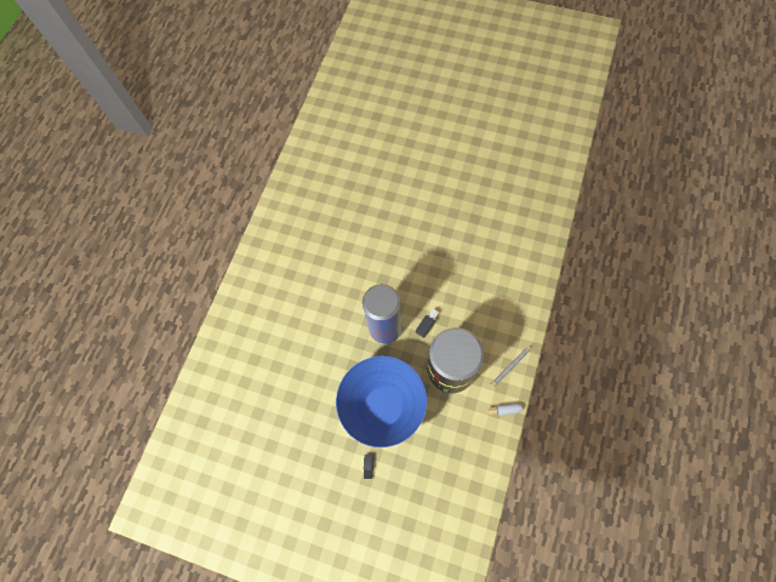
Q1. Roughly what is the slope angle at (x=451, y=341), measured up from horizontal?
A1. approximately 0 deg

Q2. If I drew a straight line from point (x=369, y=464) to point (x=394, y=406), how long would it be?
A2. approximately 92 mm

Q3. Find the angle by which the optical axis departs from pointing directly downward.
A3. approximately 20 deg

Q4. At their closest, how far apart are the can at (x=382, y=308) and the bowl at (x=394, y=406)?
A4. approximately 33 mm

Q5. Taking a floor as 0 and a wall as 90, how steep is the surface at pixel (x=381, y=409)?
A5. approximately 0 deg

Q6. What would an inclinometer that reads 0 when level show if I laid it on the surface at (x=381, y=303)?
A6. approximately 0 deg

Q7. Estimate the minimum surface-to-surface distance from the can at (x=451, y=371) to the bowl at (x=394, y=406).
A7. approximately 18 mm

